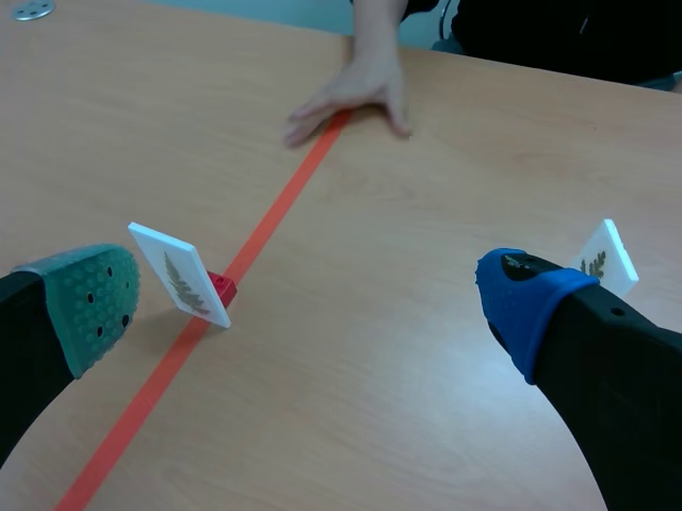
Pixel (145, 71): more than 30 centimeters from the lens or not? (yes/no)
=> Yes
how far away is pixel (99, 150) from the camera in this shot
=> About 53.2 centimeters from the camera.
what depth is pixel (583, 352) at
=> Approximately 7.7 centimeters.
